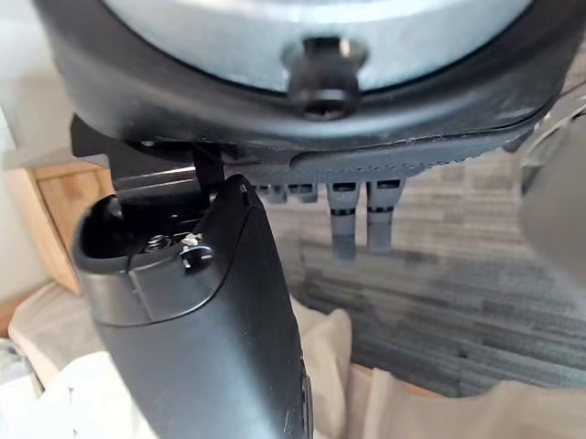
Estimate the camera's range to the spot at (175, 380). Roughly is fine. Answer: Approximately 6 cm.
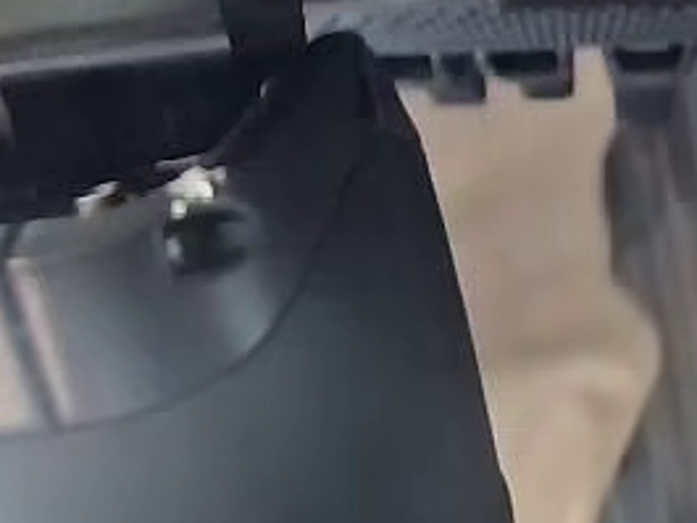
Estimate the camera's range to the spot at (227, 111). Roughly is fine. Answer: Approximately 6 cm.
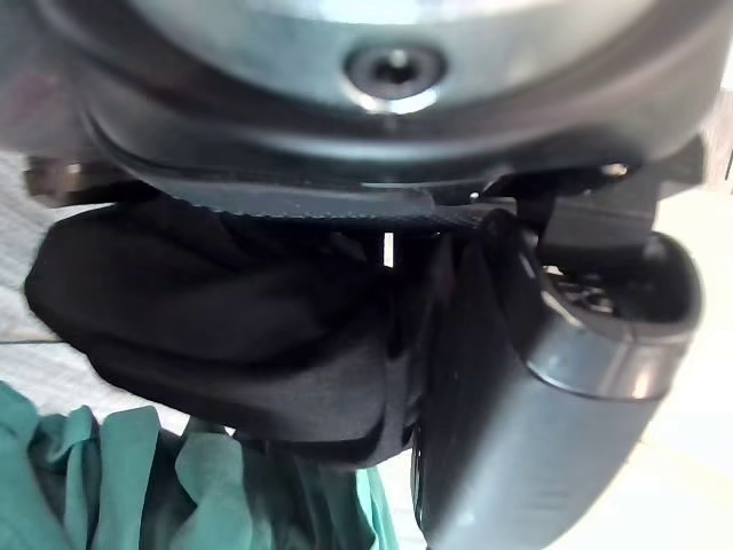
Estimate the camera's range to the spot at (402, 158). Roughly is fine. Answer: Approximately 5 cm.
